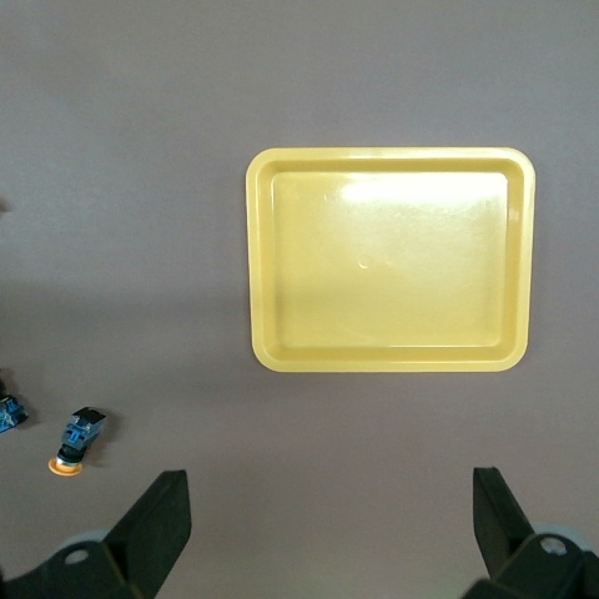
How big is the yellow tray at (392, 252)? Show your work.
Physical span ≈ 33.3 cm
Edge pixels: (250, 260), (530, 260)
Apparent span = 530 - 250 = 280 px
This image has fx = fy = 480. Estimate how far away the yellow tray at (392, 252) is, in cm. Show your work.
Distance from the camera = focal length × physical span / apparent span = 480 × 33.3 / 280 = 57.1 cm
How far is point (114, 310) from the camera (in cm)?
61.1
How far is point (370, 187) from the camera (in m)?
0.58
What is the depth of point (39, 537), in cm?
66.3
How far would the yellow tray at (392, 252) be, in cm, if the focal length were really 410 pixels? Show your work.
Distance from the camera = focal length × physical span / apparent span = 410 × 33.3 / 280 = 48.8 cm
